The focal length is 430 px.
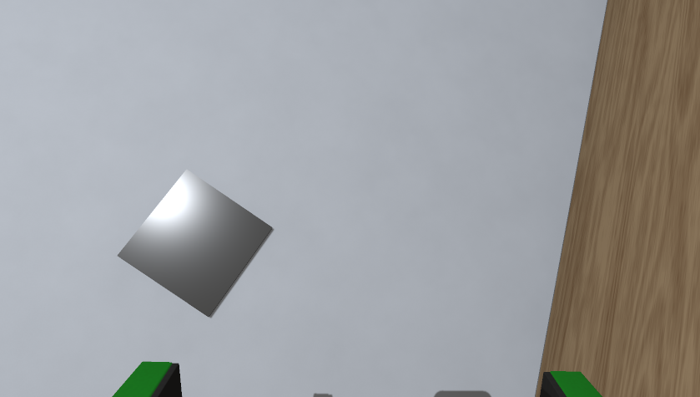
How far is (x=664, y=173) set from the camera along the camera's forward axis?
306 mm

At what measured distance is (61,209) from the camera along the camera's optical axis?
325mm

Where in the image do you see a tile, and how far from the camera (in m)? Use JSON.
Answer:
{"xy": [195, 242], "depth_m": 0.331}

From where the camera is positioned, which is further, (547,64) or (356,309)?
(547,64)

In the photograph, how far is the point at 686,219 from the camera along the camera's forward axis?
0.276m

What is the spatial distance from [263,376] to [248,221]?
117mm

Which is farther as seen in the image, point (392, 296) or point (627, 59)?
point (627, 59)

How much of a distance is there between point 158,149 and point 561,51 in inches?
14.99

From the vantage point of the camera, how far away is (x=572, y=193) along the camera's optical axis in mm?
404

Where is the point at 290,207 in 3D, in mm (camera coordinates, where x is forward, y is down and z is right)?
(352, 7, -48)

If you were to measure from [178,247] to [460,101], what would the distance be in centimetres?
27.0

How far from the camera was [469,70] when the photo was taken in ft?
1.321

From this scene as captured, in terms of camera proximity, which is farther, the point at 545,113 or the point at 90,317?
the point at 545,113

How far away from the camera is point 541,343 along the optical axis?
36.4 cm

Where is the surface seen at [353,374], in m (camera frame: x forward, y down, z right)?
(0.335, 0.136, 0.002)

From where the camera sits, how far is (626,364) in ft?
0.933

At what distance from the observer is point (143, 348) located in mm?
316

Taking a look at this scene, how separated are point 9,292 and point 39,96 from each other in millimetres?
149
